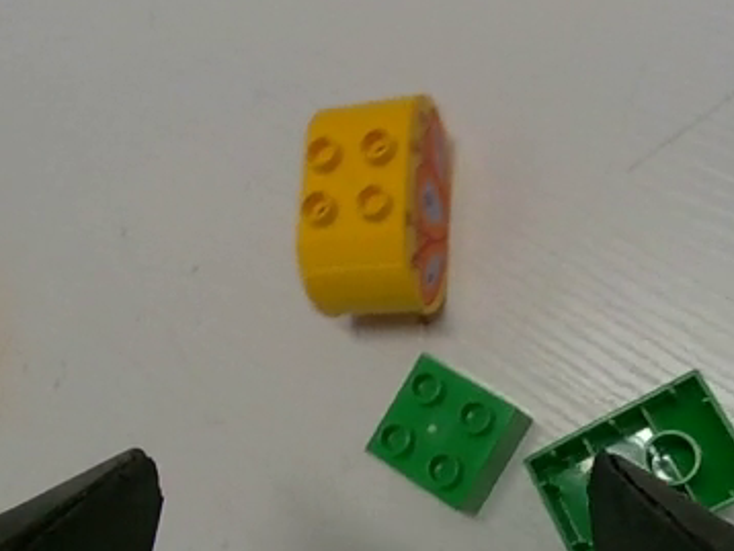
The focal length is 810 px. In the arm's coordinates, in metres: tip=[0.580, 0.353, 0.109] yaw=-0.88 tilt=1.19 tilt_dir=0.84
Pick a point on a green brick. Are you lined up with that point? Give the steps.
Green brick: pixel (450, 433)
Where the gripper would land if lowered straight down: (481, 516)
Offset right in the picture ≈ -0.005 m
Offset up in the picture ≈ 0.021 m
Picture right, in the arm's axes = (cos(yaw), sin(yaw)) = (cos(-0.88), sin(-0.88)) = (0.637, -0.771)
Picture up, in the arm's axes = (-sin(yaw), cos(yaw)) = (0.771, 0.637)
Move = offset right × picture right + offset up × picture up = -0.005 × (0.637, -0.771) + 0.021 × (0.771, 0.637) = (0.013, 0.017) m
Goal = tip + move = (0.580, 0.353) + (0.013, 0.017) = (0.593, 0.370) m
Distance to move = √(0.013² + 0.017²) = 0.021 m
Lined up (within 0.02 m)? 0.021 ≥ 0.02, so no
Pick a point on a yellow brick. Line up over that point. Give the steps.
Yellow brick: pixel (376, 187)
Where the gripper would land if lowered straight down: (481, 516)
Offset right in the picture ≈ -0.016 m
Offset up in the picture ≈ 0.081 m
Picture right, in the arm's axes = (cos(yaw), sin(yaw)) = (cos(-0.88), sin(-0.88)) = (0.637, -0.771)
Picture up, in the arm's axes = (-sin(yaw), cos(yaw)) = (0.771, 0.637)
Move = offset right × picture right + offset up × picture up = -0.016 × (0.637, -0.771) + 0.081 × (0.771, 0.637) = (0.052, 0.064) m
Goal = tip + move = (0.580, 0.353) + (0.052, 0.064) = (0.632, 0.417) m
Distance to move = √(0.052² + 0.064²) = 0.082 m
Lined up before the move (within 0.02 m)? 0.082 ≥ 0.02, so no
